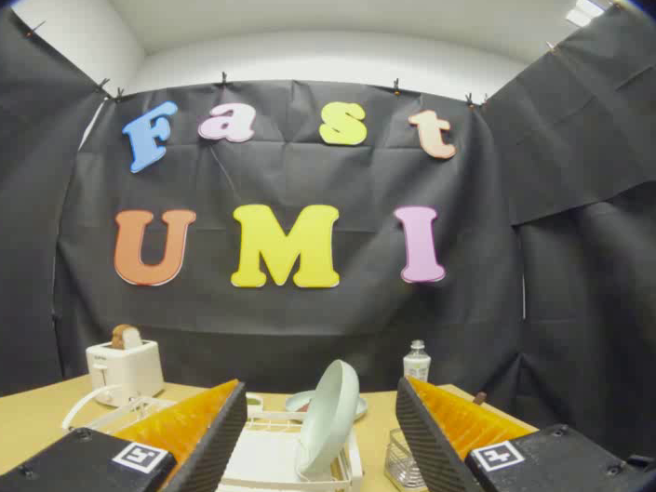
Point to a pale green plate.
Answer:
[329, 420]

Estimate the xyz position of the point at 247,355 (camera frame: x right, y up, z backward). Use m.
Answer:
(-0.255, -0.393, -0.862)

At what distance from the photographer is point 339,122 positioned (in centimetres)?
115.6

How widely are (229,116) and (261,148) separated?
241 mm

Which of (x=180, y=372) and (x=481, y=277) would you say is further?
(x=481, y=277)

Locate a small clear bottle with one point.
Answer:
(417, 361)

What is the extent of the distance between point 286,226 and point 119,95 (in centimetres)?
113.4

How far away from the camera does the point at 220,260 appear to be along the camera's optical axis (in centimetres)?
93.7

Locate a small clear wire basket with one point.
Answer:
(404, 464)

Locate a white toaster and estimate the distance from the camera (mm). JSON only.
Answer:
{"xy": [125, 368], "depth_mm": 486}

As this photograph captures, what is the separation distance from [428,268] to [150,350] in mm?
916

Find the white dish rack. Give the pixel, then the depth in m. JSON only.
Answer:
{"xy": [278, 471], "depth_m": 0.321}

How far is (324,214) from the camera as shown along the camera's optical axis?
1.032 meters

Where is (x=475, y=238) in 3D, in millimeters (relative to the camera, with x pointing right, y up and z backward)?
(562, 39, -1045)

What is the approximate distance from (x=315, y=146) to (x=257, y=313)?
73.9cm

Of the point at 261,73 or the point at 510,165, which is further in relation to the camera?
the point at 261,73

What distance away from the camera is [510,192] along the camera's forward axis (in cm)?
109.2

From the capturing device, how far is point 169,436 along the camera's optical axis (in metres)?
0.074

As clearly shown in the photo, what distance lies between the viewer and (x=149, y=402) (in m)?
0.428

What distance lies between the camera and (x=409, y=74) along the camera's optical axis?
4.526ft

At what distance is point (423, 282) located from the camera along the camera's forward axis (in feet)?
3.264

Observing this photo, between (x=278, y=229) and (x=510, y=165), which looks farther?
(x=510, y=165)
